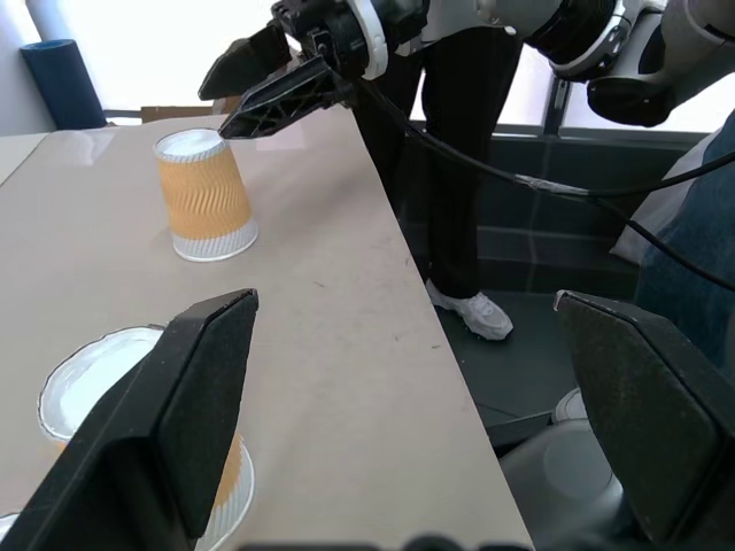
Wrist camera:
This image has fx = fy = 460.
Which of point (354,76) and point (498,61) is at the greater distance from the camera?
point (498,61)

I want to know how far point (498,61) is from point (570,47).
approx. 0.601 meters

Estimate the distance that separates point (215,268) and point (633,369).
approx. 0.318 meters

distance from camera to point (633,369)?
approx. 0.076 meters

Is distance camera to point (215,268) smaller than 0.19 meters?
no

Quick one: depth of point (481,126)?
approx. 0.955 meters

Is point (570,47) further away from the camera than point (75,383)?
yes

How far do you reckon point (75,383) is from point (481,126)?
approx. 0.937 meters

